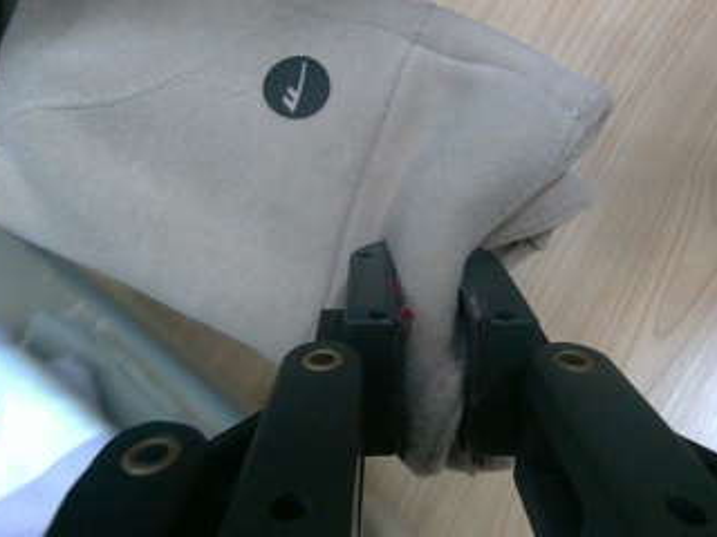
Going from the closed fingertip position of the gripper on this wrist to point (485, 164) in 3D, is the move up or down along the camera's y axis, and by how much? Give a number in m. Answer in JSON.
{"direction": "up", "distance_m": 0.028}

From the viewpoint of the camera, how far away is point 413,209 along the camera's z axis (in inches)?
3.92

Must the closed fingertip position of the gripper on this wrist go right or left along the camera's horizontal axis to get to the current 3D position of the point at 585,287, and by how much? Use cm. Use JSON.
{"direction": "right", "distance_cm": 8.6}

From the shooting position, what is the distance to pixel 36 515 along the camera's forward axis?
169mm

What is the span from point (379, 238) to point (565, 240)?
0.479ft

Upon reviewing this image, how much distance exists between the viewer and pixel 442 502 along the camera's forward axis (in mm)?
195

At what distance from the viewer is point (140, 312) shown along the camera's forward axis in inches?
10.43

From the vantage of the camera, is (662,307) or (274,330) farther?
(662,307)

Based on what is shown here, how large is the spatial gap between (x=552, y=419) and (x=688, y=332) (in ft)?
0.551

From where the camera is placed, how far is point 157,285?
124 mm

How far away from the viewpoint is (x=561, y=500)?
0.201 feet

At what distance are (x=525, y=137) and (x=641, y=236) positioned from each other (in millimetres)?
146

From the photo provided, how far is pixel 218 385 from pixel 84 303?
0.294 feet

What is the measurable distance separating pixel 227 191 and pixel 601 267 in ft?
0.548

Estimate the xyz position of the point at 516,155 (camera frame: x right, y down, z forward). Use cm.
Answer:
(3.2, -2.3, 9.8)

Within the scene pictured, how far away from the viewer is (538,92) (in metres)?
0.104

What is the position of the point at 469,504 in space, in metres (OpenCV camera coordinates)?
(0.044, 0.094, 0.191)

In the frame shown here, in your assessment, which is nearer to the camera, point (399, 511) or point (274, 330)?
point (274, 330)

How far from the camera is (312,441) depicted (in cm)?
5.6

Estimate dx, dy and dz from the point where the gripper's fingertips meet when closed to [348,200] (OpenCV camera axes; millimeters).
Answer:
(-16, -22, 1)

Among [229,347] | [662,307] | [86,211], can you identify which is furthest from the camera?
[229,347]

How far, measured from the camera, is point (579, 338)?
0.203 metres

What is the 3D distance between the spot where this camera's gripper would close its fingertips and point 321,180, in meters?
0.036

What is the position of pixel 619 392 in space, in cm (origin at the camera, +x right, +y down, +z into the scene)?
(3.4, 1.6, 6.2)

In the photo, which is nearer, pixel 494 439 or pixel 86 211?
pixel 494 439

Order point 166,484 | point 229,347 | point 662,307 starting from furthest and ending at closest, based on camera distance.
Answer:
point 229,347
point 662,307
point 166,484

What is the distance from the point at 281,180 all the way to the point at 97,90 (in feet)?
0.191
